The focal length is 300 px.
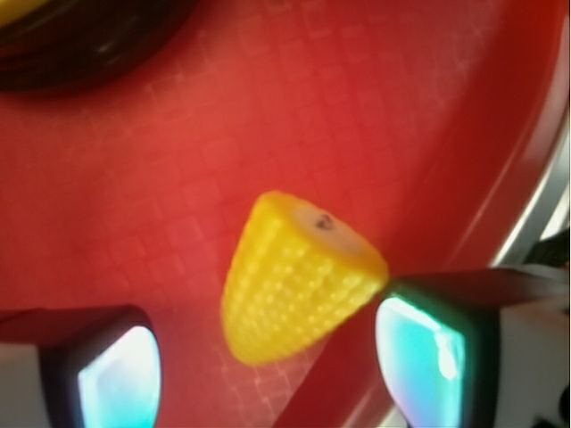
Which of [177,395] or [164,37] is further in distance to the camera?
[177,395]

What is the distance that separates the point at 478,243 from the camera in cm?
7.1

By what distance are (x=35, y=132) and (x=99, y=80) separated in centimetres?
2.2

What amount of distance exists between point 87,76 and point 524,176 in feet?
0.355

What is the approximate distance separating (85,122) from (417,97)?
87 mm

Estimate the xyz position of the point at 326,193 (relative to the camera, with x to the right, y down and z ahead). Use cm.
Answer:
(1.5, -0.7, 8.0)

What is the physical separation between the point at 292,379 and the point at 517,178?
0.278 feet

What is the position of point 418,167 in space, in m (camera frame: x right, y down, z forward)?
(0.041, -0.014, 0.081)

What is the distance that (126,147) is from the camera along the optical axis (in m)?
0.074

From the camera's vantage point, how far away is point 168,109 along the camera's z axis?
0.073m

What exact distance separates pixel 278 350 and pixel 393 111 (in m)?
0.069

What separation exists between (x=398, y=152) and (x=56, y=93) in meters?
0.091

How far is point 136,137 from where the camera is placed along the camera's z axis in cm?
7.4

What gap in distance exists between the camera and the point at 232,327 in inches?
2.85

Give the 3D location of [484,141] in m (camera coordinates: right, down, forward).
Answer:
(0.056, -0.020, 0.074)

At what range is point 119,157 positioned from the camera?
0.244ft

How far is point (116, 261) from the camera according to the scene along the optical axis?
0.263 ft

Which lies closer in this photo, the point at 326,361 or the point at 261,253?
the point at 261,253

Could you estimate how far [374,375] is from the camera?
0.253 ft

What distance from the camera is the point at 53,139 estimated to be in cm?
7.2
